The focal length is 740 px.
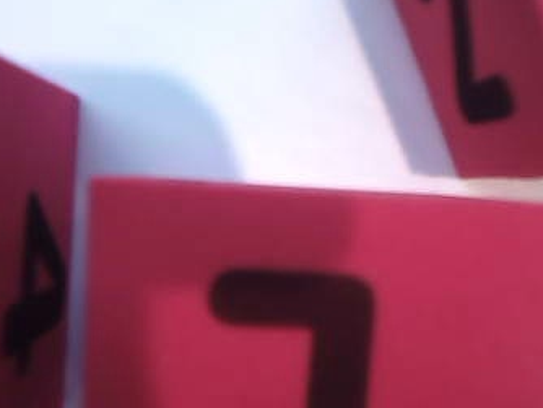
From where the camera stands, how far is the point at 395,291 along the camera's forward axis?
0.075 m

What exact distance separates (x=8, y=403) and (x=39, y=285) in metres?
0.018

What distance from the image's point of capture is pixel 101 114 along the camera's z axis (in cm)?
12.3

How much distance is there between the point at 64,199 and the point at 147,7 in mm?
33

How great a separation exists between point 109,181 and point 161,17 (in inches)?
2.24

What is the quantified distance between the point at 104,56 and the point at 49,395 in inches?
2.09

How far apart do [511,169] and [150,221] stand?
0.053m

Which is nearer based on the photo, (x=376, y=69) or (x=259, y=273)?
(x=259, y=273)

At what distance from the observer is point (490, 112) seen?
0.100 meters

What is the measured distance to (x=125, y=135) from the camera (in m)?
0.123

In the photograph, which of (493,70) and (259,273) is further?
(493,70)

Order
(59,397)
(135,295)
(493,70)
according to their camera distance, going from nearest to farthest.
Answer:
(135,295) → (493,70) → (59,397)

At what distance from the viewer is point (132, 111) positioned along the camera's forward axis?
123 mm

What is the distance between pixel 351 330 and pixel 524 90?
0.037 m

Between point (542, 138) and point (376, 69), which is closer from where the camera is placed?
point (542, 138)

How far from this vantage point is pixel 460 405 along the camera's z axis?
0.075 meters

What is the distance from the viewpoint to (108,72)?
0.403 feet

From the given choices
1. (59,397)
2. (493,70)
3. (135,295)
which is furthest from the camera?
(59,397)

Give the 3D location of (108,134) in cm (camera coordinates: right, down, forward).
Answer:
(-2.6, -1.1, 12.3)

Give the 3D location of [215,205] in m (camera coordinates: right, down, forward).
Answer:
(-0.005, 0.000, 0.073)

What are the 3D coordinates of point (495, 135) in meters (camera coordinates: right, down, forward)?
(0.031, -0.010, 0.101)

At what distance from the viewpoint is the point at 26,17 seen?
122 mm

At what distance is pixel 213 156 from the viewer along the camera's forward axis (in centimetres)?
12.4
